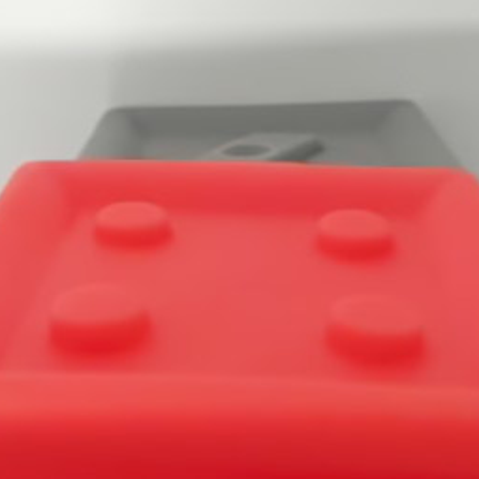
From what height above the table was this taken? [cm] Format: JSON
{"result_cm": 16.3}
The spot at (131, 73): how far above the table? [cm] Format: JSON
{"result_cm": 0.0}
